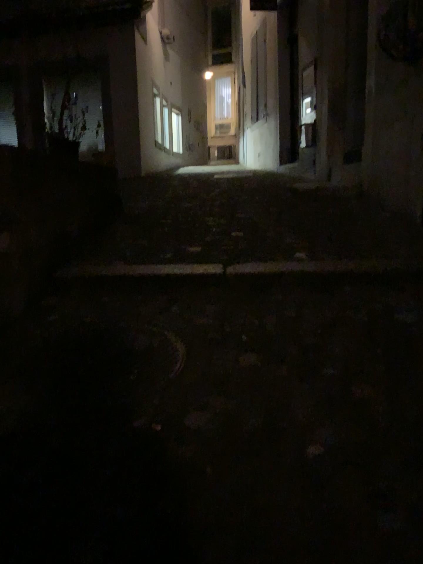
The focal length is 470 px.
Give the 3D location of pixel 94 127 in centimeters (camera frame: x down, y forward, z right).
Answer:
(-141, 446, -110)

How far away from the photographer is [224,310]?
2.50 meters

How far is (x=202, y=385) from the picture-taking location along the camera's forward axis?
187 cm

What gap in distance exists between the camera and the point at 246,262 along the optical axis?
3127mm

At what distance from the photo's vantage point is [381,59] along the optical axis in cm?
427

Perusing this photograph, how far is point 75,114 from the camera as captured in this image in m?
4.39

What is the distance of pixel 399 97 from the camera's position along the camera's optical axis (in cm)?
410

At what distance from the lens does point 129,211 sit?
180 inches

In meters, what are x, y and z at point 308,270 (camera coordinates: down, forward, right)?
(-0.03, 3.00, 0.63)

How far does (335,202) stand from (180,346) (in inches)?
125

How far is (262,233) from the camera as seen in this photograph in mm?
3865

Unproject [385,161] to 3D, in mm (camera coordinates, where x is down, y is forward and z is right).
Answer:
(-1075, 4379, 1636)

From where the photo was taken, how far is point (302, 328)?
2314 mm

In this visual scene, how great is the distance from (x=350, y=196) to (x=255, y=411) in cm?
372
